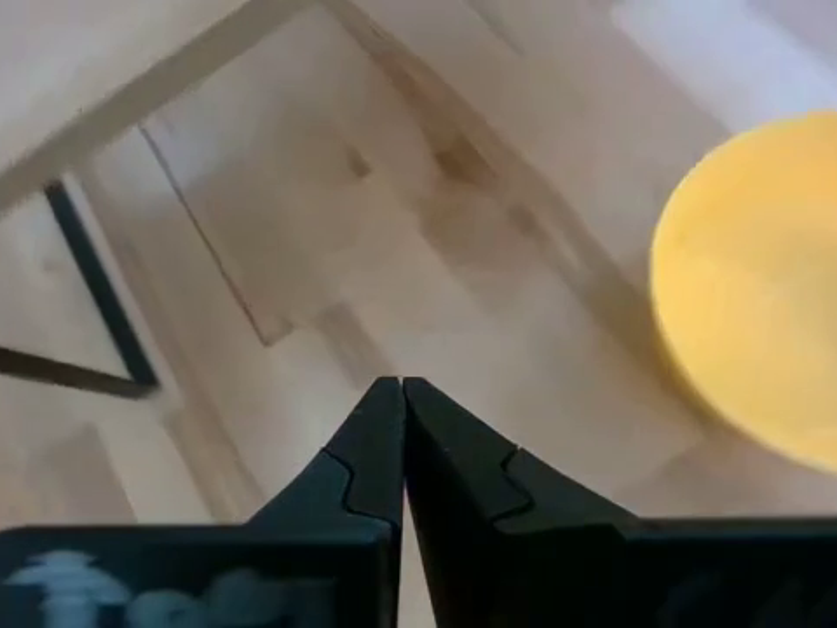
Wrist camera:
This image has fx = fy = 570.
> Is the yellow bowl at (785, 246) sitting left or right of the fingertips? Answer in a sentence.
Compared with the jaws, the yellow bowl at (785, 246) is off to the right.
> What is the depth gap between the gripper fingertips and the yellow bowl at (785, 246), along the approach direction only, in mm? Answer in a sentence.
Looking down the gripper's axis, the fingertips are behind the yellow bowl at (785, 246) by 116 mm.
